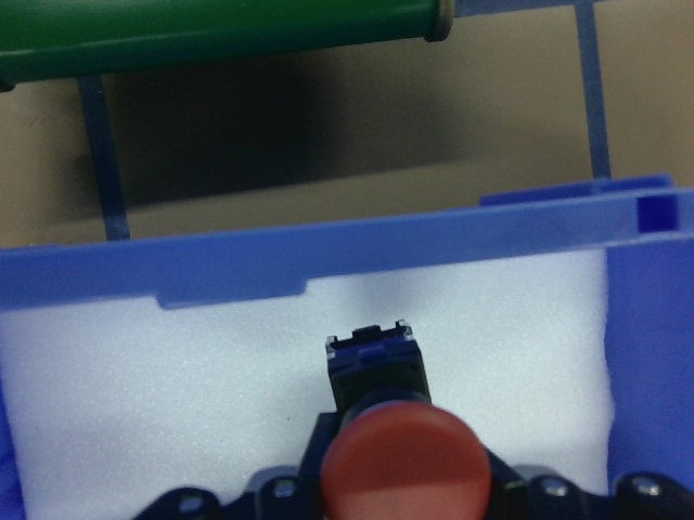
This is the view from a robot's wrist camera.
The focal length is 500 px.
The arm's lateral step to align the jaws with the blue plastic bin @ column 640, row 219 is 52 mm right.
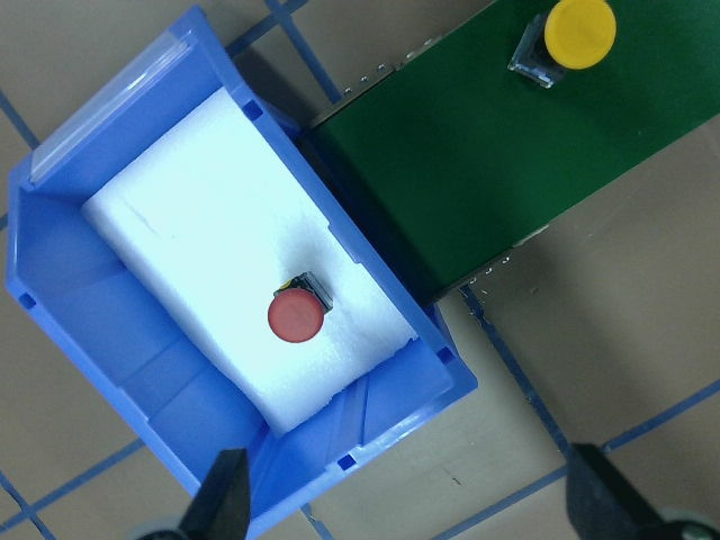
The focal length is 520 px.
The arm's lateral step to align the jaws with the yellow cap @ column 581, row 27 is 108 mm right.
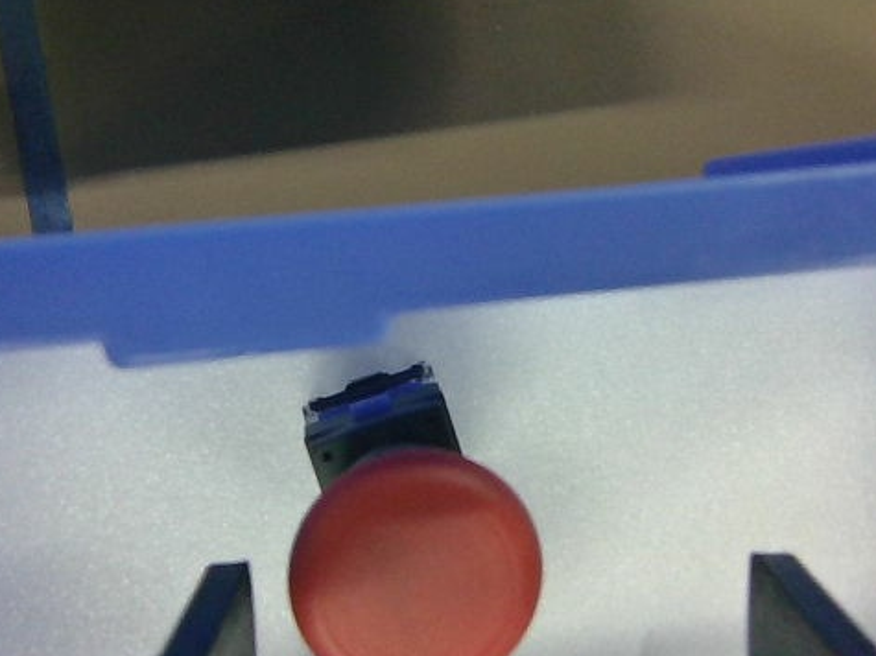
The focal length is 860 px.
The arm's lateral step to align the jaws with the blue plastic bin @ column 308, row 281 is 25 mm left.
